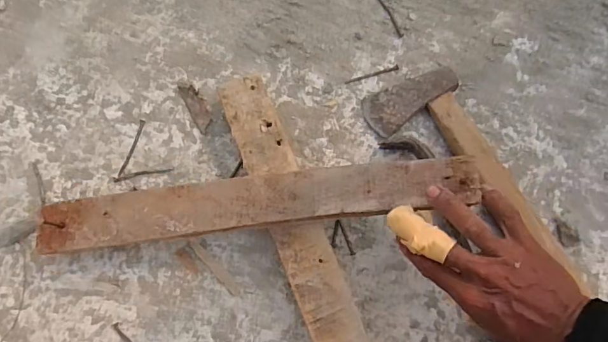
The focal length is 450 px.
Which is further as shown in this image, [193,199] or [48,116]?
[48,116]

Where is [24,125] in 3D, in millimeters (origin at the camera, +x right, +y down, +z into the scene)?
(-345, -56, 552)

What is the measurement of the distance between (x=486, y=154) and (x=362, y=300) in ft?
0.718

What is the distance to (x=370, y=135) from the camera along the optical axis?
1.801ft

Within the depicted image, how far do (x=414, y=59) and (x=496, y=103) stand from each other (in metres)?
0.117

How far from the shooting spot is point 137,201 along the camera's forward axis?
1.555 feet

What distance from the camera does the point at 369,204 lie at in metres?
0.439

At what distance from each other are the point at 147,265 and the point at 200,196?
0.116 metres

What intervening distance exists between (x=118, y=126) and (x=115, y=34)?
0.129 metres

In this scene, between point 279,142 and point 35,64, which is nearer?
point 279,142

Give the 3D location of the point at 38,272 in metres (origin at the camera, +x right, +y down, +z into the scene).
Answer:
(-0.301, 0.115, 0.507)

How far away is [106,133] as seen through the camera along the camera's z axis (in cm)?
54.8

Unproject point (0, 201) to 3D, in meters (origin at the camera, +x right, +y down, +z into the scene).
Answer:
(-0.356, 0.035, 0.524)

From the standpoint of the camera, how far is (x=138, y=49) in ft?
1.888

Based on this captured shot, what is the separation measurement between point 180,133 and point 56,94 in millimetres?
166

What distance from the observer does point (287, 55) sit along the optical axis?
0.575 meters

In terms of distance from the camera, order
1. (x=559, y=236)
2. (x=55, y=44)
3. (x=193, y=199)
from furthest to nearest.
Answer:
(x=55, y=44), (x=559, y=236), (x=193, y=199)

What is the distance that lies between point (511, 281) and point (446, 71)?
0.275 metres

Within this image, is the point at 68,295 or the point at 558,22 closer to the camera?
the point at 68,295

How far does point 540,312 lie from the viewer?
0.361 m

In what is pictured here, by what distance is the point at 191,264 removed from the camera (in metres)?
0.508

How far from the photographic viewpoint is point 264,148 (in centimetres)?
50.5

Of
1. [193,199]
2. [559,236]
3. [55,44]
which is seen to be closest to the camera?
[193,199]
